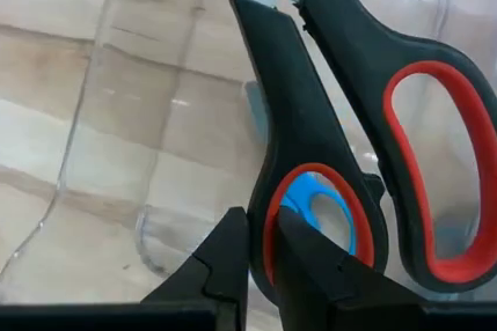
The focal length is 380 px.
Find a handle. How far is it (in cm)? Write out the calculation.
Position in the image: (375, 56)
Edges: (367, 132), (487, 83)
Apparent size = √((487 − 367)² + (132 − 83)²) = 130 px
Actual size ≈ 3.4 cm
Distance from the camera = focal length × actual size ÷ apparent size = 380 × 3.4 ÷ 130 = 9.9 cm
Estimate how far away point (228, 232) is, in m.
0.087
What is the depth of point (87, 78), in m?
0.259
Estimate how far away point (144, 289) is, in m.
0.249
